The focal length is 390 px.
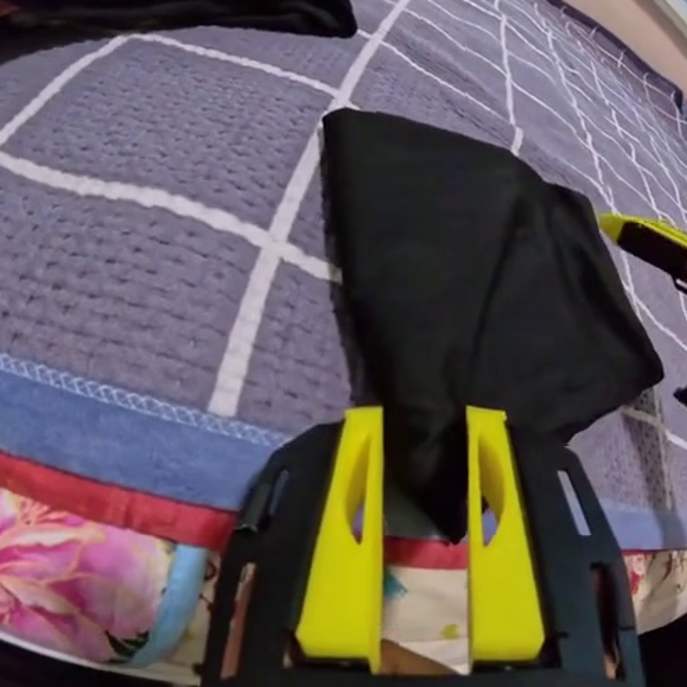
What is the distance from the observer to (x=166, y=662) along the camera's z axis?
0.391ft

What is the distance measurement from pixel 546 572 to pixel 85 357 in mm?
161

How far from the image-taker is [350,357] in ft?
0.591

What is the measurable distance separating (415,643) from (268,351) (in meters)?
0.149

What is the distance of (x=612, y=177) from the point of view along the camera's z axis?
48.7 cm

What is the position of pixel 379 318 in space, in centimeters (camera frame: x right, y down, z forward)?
(1.6, -1.1, 17.6)

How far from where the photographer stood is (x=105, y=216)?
6.38 inches

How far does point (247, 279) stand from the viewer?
176 millimetres

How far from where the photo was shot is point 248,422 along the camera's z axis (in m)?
0.150

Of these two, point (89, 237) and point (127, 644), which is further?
point (89, 237)

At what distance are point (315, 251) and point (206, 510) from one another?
129 mm

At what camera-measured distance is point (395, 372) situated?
165 millimetres

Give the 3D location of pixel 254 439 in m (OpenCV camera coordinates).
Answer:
(-0.035, 0.036, 0.148)

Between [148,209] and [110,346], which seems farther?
[148,209]

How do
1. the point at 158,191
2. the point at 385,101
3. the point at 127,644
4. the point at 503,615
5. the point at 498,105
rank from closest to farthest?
the point at 503,615 → the point at 127,644 → the point at 158,191 → the point at 385,101 → the point at 498,105

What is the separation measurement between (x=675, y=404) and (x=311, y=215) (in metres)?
0.396

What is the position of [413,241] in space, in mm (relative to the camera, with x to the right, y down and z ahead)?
(35, -53, 200)

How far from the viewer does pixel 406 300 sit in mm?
184

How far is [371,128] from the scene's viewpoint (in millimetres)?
223

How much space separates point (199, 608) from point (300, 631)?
0.320 ft

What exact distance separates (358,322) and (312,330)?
0.069 feet

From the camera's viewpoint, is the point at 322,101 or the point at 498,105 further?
the point at 498,105

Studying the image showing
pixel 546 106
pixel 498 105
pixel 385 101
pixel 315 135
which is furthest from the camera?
pixel 546 106
